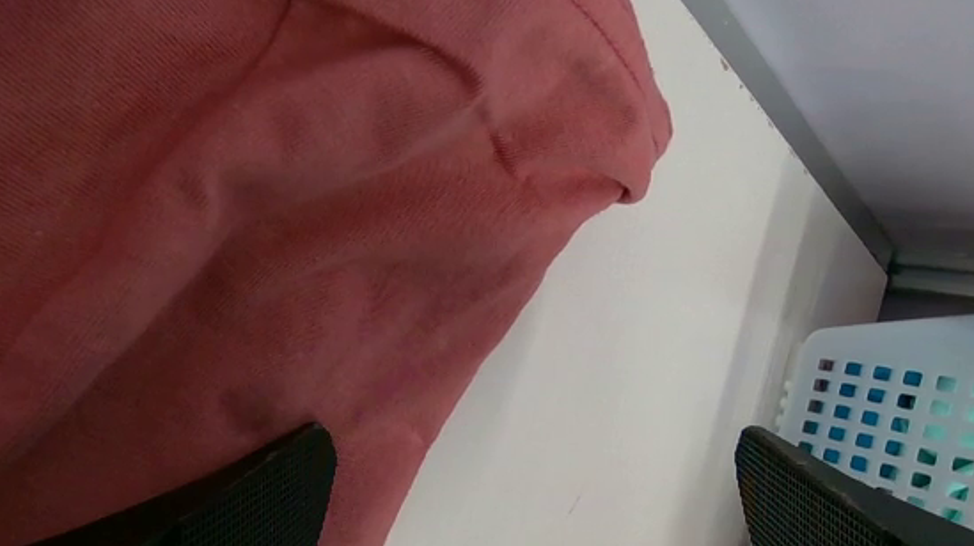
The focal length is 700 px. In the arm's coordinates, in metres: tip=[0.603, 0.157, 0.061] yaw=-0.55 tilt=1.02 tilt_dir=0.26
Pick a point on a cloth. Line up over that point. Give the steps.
Cloth: at (284, 163)
Going straight down, the gripper lands at: (444, 412)
Error right in the image ≈ -0.043 m
Error up in the image ≈ 0.055 m
Image right, in the arm's axes = (cos(yaw), sin(yaw)) = (cos(-0.55), sin(-0.55)) = (0.853, -0.523)
Image up, in the arm's axes = (-sin(yaw), cos(yaw)) = (0.523, 0.853)
Move = error right × image right + error up × image up = -0.043 × (0.853, -0.523) + 0.055 × (0.523, 0.853) = (-0.008, 0.069) m
New position = tip + move = (0.603, 0.157) + (-0.008, 0.069) = (0.595, 0.226) m
Distance to move = √((-0.008)² + 0.069²) = 0.069 m
Lined up before the move (within 0.02 m)? 0.069 ≥ 0.02, so no
